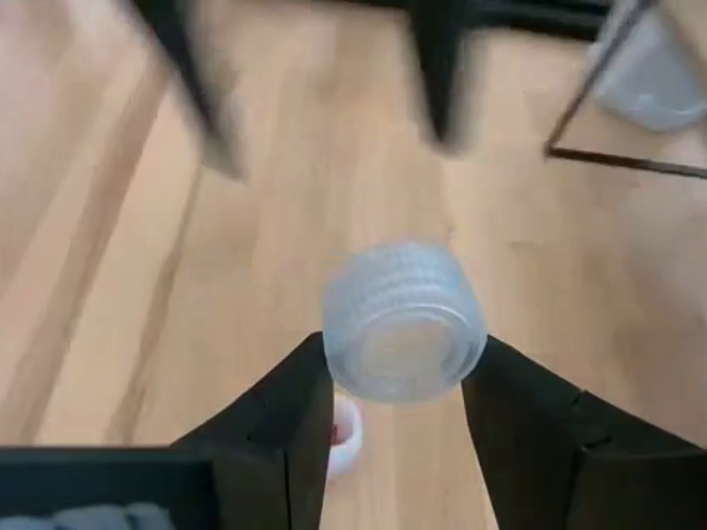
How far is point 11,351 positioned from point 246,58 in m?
0.313

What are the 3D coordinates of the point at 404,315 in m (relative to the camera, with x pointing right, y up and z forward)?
(0.009, -0.009, 0.085)

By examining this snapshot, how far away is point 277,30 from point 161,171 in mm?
217

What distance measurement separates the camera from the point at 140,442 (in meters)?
0.244

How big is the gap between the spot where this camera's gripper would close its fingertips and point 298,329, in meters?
0.191

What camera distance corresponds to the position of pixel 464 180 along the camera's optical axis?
0.392m

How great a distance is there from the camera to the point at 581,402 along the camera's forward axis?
70 millimetres

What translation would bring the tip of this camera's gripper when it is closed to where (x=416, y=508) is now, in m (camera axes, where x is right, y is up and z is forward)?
(0.023, -0.107, 0.137)

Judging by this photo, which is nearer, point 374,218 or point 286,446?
point 286,446

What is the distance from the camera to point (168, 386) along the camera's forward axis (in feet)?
0.861

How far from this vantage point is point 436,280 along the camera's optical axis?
89mm

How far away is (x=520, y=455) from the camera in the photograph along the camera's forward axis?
74 mm

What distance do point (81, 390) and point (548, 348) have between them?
28.2 cm

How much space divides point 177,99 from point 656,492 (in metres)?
0.422

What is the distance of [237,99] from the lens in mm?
407

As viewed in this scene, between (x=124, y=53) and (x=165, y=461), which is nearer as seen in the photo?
(x=165, y=461)

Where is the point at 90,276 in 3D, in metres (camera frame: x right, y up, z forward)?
(-0.163, -0.007, 0.293)

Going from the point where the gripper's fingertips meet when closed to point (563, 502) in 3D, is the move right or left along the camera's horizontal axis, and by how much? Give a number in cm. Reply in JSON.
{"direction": "right", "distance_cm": 1.8}

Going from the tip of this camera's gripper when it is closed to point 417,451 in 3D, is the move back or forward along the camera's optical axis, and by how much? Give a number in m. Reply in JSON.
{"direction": "forward", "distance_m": 0.154}

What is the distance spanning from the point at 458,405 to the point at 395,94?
0.950 ft

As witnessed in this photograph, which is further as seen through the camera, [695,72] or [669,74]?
[669,74]

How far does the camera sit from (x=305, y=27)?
485 millimetres

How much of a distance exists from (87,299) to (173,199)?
3.59 inches

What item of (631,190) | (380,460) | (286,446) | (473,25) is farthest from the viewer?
(631,190)

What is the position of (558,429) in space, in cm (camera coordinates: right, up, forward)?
(2.7, -2.2, 6.3)

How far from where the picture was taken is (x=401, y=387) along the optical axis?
0.095 m

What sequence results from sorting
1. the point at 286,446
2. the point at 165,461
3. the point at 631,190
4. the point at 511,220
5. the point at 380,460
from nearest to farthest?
1. the point at 165,461
2. the point at 286,446
3. the point at 380,460
4. the point at 511,220
5. the point at 631,190
